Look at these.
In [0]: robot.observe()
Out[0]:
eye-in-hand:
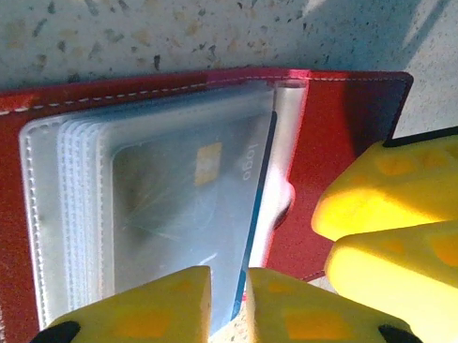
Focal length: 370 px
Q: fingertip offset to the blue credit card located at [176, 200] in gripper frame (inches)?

0.5 to the left; 0.8 up; 0.4 forward

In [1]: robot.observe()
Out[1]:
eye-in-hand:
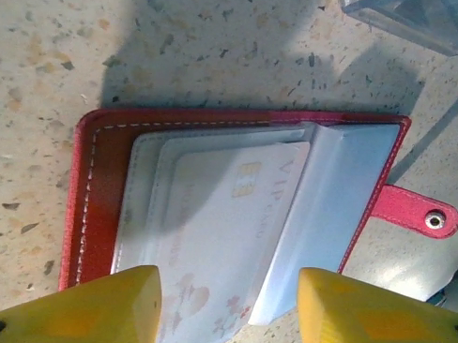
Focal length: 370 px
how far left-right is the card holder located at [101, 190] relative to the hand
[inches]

1.1 to the left

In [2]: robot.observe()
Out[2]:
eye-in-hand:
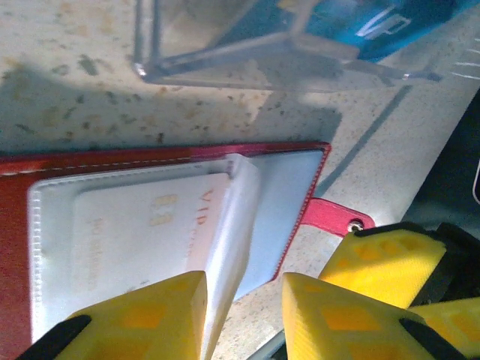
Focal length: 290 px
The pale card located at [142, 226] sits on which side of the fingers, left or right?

left

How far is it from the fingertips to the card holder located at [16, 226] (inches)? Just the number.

2.5

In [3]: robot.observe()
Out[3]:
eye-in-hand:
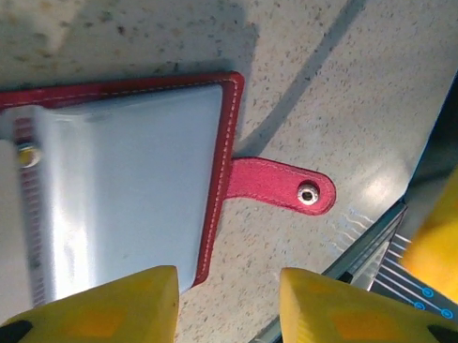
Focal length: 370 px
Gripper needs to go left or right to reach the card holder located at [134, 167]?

left

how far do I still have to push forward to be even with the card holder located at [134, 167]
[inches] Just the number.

1.1

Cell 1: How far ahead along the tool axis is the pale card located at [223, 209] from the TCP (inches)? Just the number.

0.9

